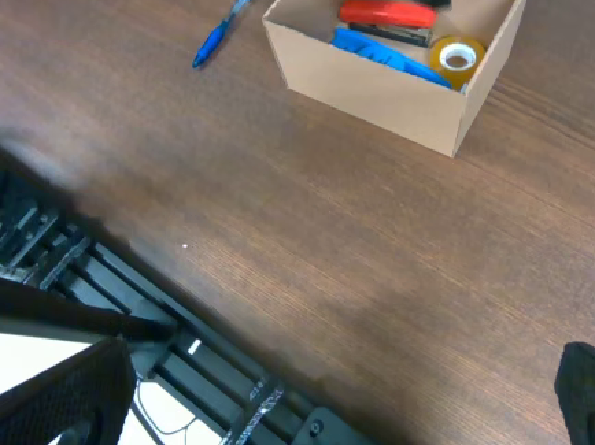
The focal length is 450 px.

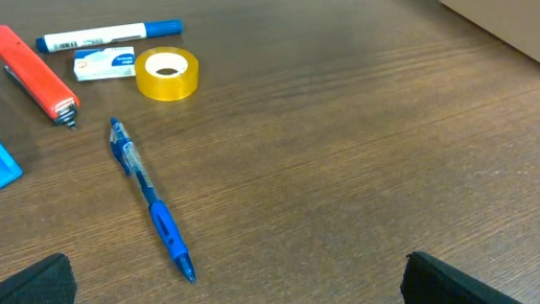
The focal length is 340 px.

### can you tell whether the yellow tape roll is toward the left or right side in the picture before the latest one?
Right.

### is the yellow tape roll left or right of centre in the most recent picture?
Left.

